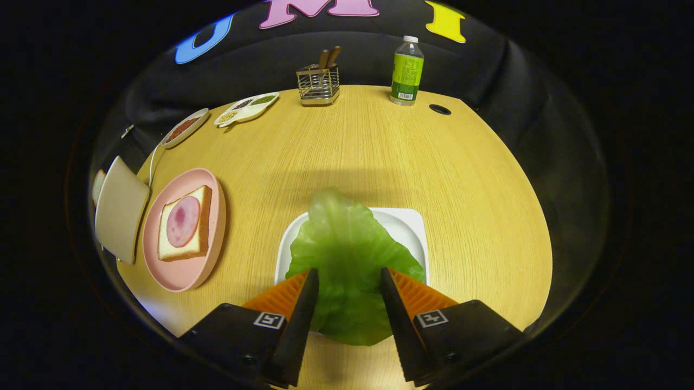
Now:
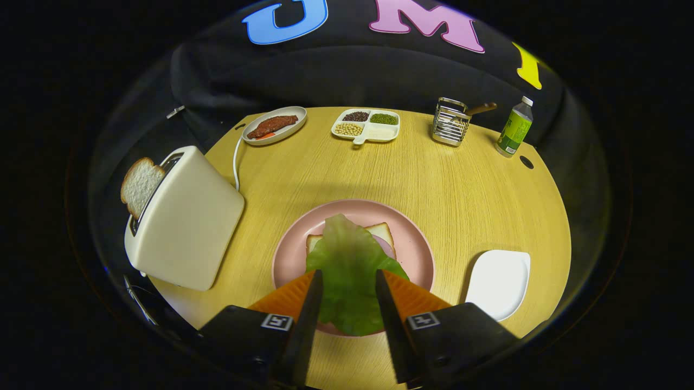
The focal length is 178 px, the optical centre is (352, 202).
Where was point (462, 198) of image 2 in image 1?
[299, 150]
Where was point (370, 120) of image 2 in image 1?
[250, 104]
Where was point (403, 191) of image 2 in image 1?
[238, 157]
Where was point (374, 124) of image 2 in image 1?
[251, 106]
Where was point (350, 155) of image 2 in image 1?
[219, 138]
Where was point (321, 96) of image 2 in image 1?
[227, 94]
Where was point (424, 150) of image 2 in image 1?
[284, 117]
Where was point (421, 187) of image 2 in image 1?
[257, 150]
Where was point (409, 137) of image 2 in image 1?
[278, 110]
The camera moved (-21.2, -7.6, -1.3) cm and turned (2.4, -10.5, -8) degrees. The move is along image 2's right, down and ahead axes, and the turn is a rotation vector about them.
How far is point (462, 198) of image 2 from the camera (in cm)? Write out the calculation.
In image 1: (299, 150)
Lens distortion: too large to triangulate
Estimated depth ~ 26.8 cm
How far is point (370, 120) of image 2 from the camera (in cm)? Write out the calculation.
In image 1: (250, 104)
Lens distortion: too large to triangulate
Estimated depth ~ 41.4 cm
